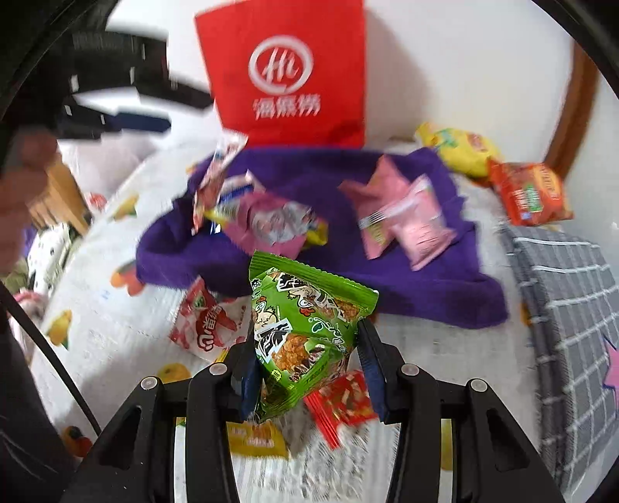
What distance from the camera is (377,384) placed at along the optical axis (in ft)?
0.251

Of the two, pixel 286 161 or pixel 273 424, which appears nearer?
pixel 273 424

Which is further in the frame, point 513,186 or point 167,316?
point 513,186

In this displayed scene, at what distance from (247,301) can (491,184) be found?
0.410 m

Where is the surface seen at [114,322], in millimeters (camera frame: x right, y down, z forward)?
(-230, 68, 197)

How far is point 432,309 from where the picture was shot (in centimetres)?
17.9

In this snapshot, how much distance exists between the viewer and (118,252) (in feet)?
0.861

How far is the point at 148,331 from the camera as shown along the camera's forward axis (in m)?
0.193

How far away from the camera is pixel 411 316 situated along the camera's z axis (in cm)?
18.9

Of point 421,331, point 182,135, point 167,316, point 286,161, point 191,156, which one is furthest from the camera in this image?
point 182,135

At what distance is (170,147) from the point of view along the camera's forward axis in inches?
18.02

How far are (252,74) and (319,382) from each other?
352mm

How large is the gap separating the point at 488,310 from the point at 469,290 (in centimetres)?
3.6

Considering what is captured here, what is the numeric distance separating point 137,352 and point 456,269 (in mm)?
321

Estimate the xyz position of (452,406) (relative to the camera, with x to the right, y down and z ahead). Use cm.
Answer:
(4.7, 4.9, 6.1)

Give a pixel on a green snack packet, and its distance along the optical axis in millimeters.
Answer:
(306, 321), 92 millimeters

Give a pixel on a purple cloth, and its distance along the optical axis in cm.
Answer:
(426,286), 16.9 cm

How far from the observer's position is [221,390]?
0.069m

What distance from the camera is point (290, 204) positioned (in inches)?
7.67
